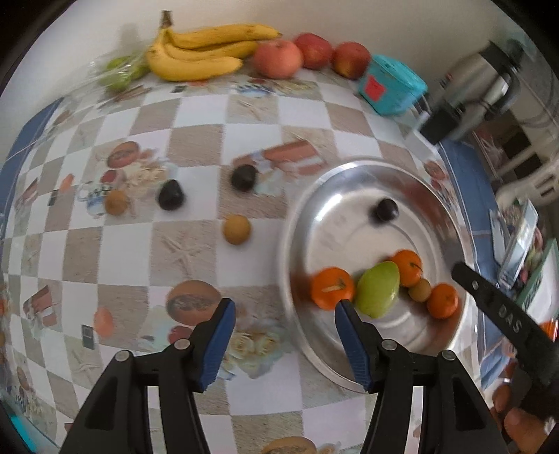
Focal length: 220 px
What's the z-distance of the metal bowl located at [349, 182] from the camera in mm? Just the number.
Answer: 207
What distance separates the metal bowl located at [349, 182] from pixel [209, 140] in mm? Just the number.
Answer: 161
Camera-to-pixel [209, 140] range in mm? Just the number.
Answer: 212
